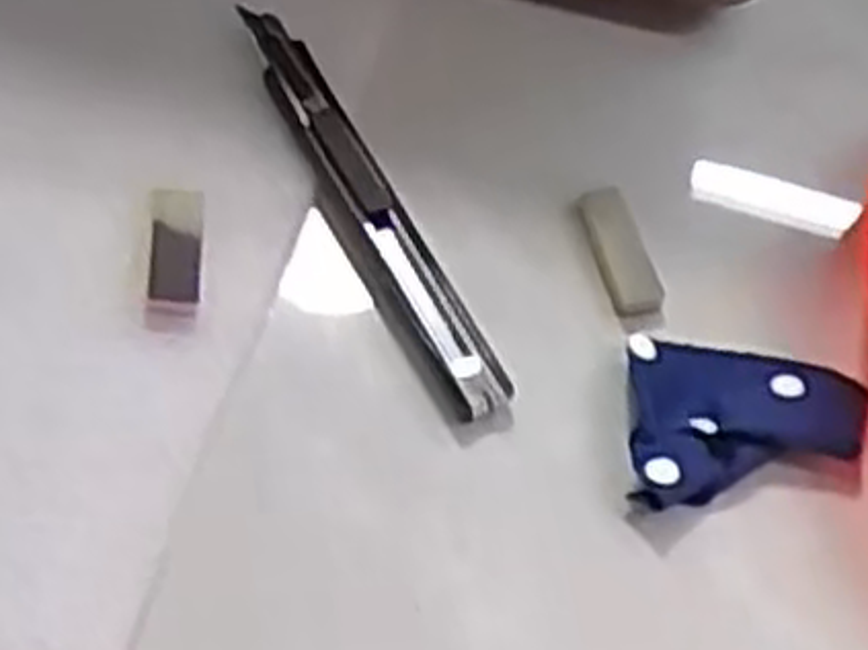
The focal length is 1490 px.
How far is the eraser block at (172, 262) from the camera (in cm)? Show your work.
Edges: (178, 189), (171, 320)
True span across the view ≈ 3.4 cm
Span in pixels = √((178 − 171)² + (320 − 189)²) = 131 px
Depth = focal length × true span ÷ span in pixels = 1490 × 3.4 ÷ 131 = 38.7 cm
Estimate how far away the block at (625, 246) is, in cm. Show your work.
Edges: (592, 190), (648, 321)
True span across the view ≈ 3.8 cm
Span in pixels = √((648 − 592)² + (321 − 190)²) = 142 px
Depth = focal length × true span ÷ span in pixels = 1490 × 3.8 ÷ 142 = 39.9 cm
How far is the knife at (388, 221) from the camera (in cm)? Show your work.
Edges: (237, 7), (491, 419)
True span across the view ≈ 13.0 cm
Span in pixels = √((491 − 237)² + (419 − 7)²) = 484 px
Depth = focal length × true span ÷ span in pixels = 1490 × 13.0 ÷ 484 = 40.0 cm
